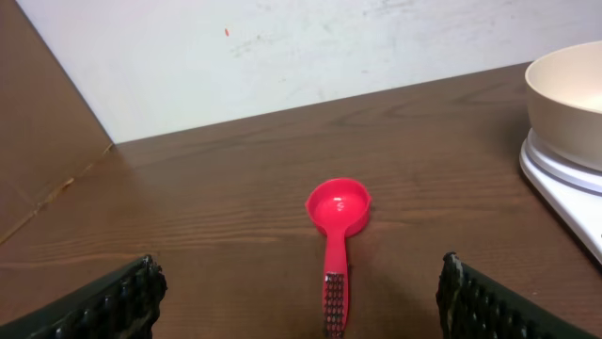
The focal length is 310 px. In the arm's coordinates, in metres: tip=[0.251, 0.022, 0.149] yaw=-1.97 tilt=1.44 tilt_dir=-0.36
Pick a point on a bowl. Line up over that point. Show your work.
Bowl: pixel (562, 75)
Spot straight below the gripper: below the picture
Offset right in the picture: about 0.251 m
Offset up in the picture: about 0.248 m
Picture right, in the arm's axes = (cos(yaw), sin(yaw)) = (cos(-1.97), sin(-1.97)) = (-0.389, -0.921)
Picture up, in the arm's axes = (-sin(yaw), cos(yaw)) = (0.921, -0.389)
Move = offset right * picture right + offset up * picture up = 0.251 * (-0.389, -0.921) + 0.248 * (0.921, -0.389) = (0.131, -0.328) m
New position = tip + move = (0.251, 0.022) + (0.131, -0.328) = (0.382, -0.306) m
Distance to move = sqrt(0.131^2 + (-0.328)^2) = 0.353 m
Lined up already (within 0.02 m)? 0.353 >= 0.02, so no
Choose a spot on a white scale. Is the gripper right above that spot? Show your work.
White scale: pixel (567, 183)
Spot straight below the gripper: below the picture
Offset right in the picture: about 0.205 m
Offset up in the picture: about 0.154 m
Picture right, in the arm's axes = (cos(yaw), sin(yaw)) = (cos(-1.97), sin(-1.97)) = (-0.389, -0.921)
Picture up, in the arm's axes = (-sin(yaw), cos(yaw)) = (0.921, -0.389)
Move = offset right * picture right + offset up * picture up = 0.205 * (-0.389, -0.921) + 0.154 * (0.921, -0.389) = (0.062, -0.249) m
New position = tip + move = (0.251, 0.022) + (0.062, -0.249) = (0.313, -0.227) m
Distance to move = sqrt(0.062^2 + (-0.249)^2) = 0.257 m
Lined up (within 0.02 m)? 0.257 >= 0.02, so no
